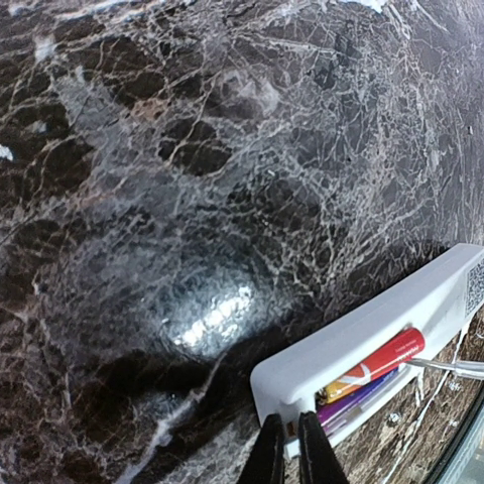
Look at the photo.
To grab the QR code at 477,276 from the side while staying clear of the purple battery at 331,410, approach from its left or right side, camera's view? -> Right
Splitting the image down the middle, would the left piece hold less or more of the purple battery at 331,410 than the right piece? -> Less
